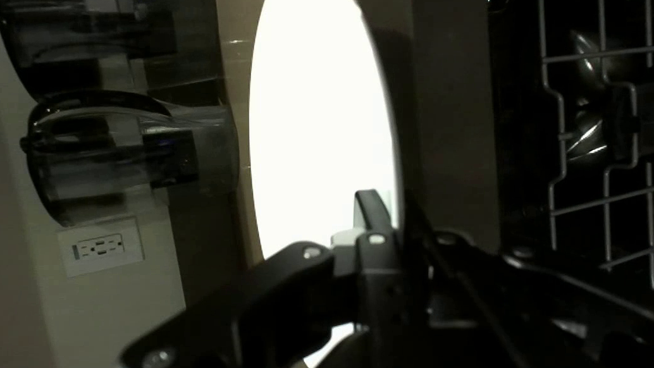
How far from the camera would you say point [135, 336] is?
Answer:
About 78.5cm.
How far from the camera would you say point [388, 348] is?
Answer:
About 8.0cm.
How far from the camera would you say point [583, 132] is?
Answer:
About 35.5cm.
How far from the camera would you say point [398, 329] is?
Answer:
About 8.7cm.
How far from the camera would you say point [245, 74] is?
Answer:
About 52.0cm.
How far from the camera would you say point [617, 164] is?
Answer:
About 36.3cm.
